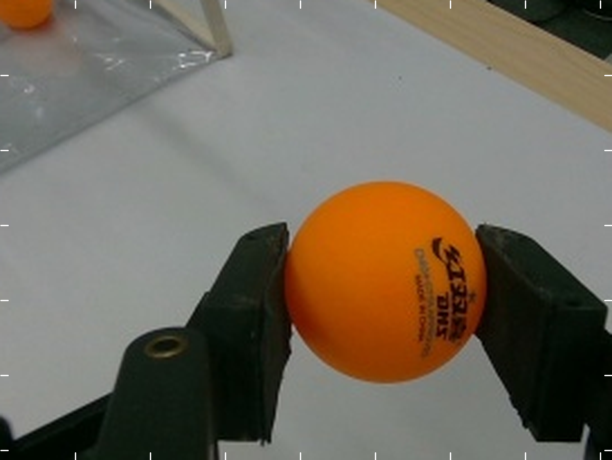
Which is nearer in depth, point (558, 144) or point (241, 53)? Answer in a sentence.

Comparing point (558, 144) and point (241, 53), the smaller distance from the camera belongs to point (558, 144).

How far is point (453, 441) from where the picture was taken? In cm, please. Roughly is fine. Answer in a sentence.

From the lens, point (453, 441) is about 18 cm away.

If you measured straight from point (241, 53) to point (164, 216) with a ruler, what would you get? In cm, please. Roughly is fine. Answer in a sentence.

The Euclidean distance from point (241, 53) to point (164, 216) measures 13 cm.

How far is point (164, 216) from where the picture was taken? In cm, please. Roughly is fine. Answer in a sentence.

The camera's distance to point (164, 216) comes out to 24 cm.

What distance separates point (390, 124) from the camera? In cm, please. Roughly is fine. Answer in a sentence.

Point (390, 124) is at a depth of 28 cm.

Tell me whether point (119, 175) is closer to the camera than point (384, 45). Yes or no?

yes

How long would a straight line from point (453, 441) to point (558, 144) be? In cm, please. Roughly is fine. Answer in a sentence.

A straight line from point (453, 441) to point (558, 144) would be 18 cm long.

